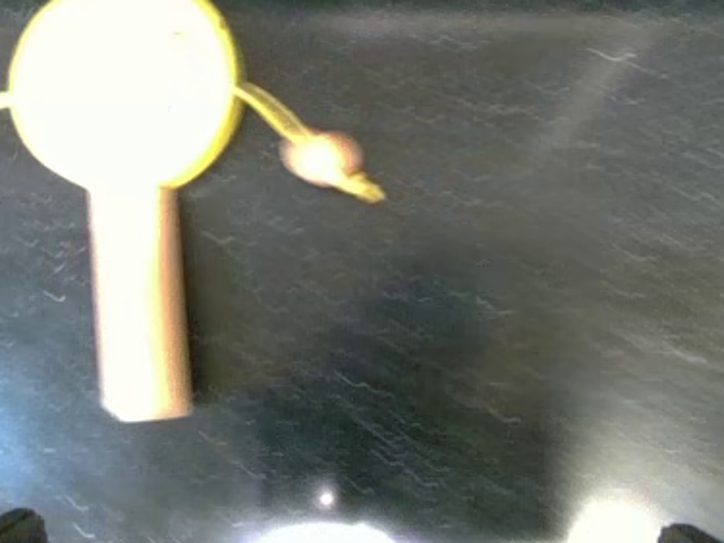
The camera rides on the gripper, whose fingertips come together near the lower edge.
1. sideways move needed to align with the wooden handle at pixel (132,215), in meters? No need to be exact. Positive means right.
-0.06
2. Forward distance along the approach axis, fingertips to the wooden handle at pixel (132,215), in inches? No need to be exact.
3
